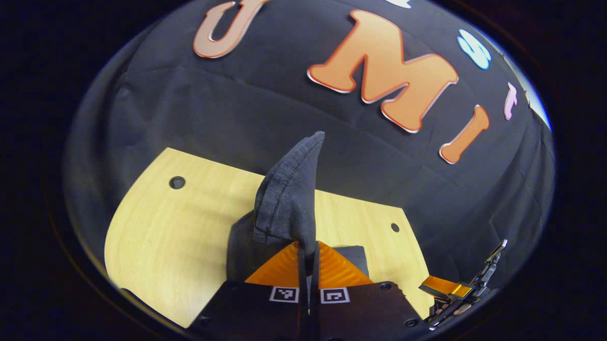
The distance from the camera to pixel x=406, y=231 comes out to 0.61 m.
The distance from the camera to pixel x=298, y=245 comes out to 0.13 m.
The distance from the camera to pixel x=225, y=163 comes out to 0.57 m.
The distance from the camera to the jeans located at x=289, y=201 comes out to 0.14 m.
The distance from the camera to pixel x=328, y=237 comes out to 0.46 m.
The distance from the camera to pixel x=233, y=88 comes out to 0.37 m.
Relative to the camera, pixel x=397, y=166 sits at a depth of 0.48 m.
